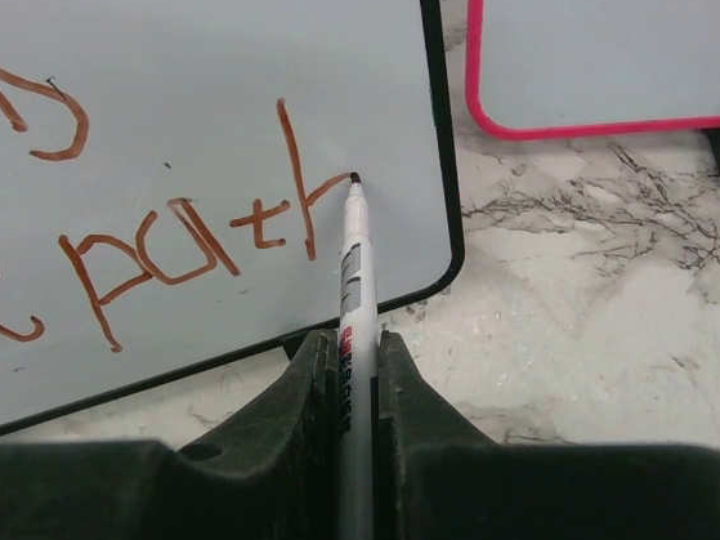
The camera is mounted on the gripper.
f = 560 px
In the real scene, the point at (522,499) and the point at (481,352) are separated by 23.9 cm, point to point.
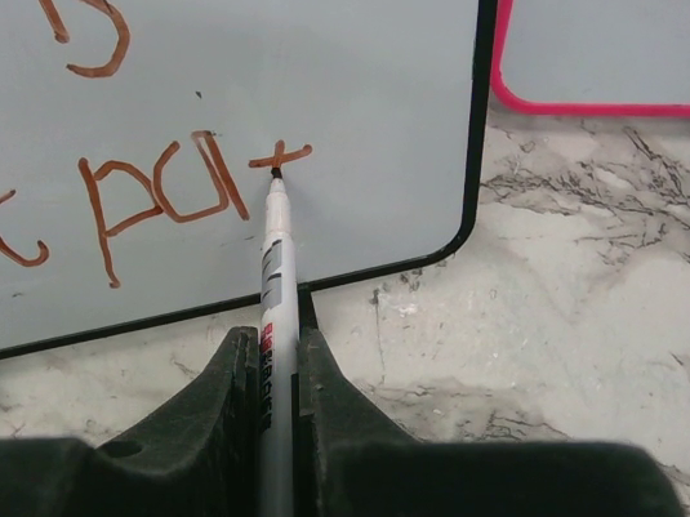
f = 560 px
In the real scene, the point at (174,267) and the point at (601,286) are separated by 19.7 cm, point to point.
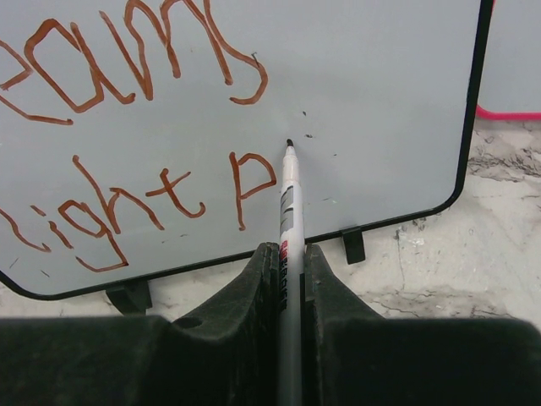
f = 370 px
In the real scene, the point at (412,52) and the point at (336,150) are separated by 6.2 cm, point to point.
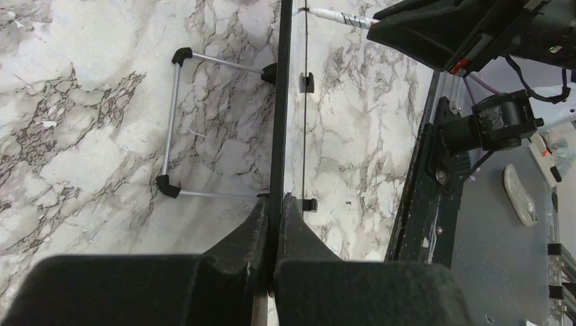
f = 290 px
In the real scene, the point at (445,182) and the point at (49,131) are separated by 56.5 cm, point to point.
